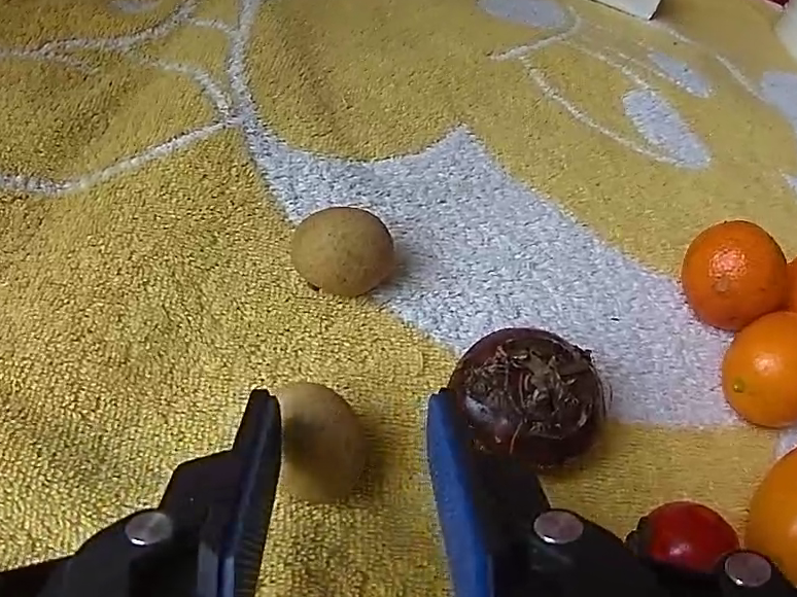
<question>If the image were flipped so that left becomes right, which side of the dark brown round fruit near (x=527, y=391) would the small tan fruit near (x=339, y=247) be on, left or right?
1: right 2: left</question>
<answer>1: right</answer>
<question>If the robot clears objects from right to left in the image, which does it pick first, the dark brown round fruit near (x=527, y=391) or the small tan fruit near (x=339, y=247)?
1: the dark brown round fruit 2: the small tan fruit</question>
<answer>1: the dark brown round fruit</answer>
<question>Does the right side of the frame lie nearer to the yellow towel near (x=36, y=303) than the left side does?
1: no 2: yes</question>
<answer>1: no</answer>
